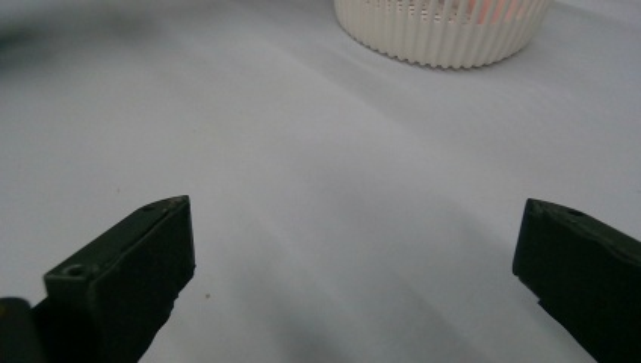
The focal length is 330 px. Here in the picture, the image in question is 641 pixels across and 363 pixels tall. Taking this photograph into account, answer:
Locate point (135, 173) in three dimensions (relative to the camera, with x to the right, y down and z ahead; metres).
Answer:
(-0.099, -0.004, 0.176)

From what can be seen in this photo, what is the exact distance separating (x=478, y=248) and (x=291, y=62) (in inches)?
6.62

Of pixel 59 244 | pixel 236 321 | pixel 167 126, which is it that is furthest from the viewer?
pixel 167 126

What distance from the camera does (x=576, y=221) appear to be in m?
0.071

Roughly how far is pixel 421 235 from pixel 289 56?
15.9 centimetres

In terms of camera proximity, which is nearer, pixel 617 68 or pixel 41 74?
pixel 617 68

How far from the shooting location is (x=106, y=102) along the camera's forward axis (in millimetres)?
218

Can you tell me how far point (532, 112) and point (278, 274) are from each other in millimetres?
165

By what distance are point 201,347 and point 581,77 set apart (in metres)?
0.252

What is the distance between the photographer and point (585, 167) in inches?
6.22

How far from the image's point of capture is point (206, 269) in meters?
0.137

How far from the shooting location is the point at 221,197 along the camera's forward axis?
0.160 meters

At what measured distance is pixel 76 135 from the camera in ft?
0.654

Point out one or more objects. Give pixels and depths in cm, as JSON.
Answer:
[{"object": "basket", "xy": [446, 38], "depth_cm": 19.3}]

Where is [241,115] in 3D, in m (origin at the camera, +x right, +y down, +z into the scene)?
(-0.047, -0.039, 0.197)

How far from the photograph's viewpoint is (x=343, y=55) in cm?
22.9

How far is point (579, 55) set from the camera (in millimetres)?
215

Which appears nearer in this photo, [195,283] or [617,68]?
[195,283]
